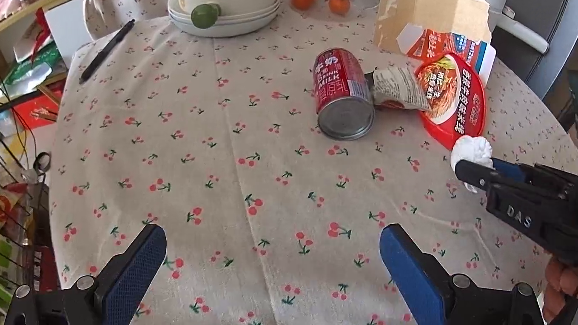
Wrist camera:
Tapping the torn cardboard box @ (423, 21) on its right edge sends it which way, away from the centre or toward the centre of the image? Toward the centre.
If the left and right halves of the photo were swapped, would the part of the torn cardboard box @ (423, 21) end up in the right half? No.
